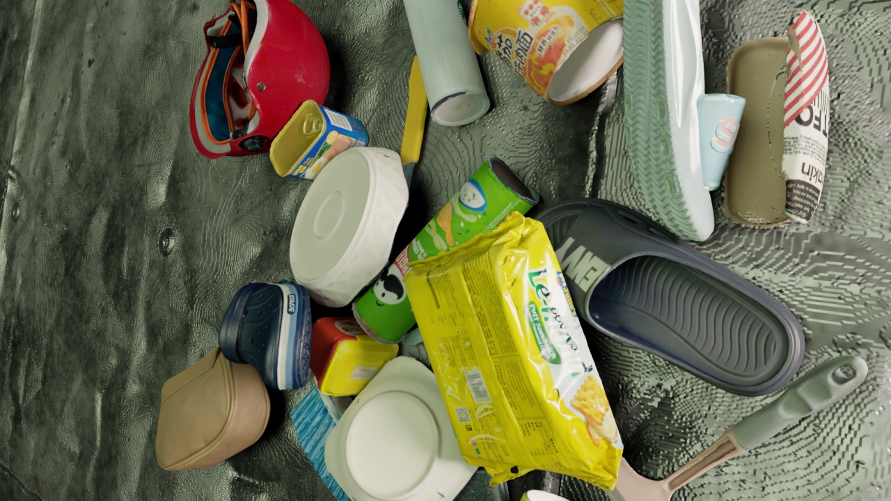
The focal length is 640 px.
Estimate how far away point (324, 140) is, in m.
0.79
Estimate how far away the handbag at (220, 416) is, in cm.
89.8
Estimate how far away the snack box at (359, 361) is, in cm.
75.4
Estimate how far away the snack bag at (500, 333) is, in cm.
58.5
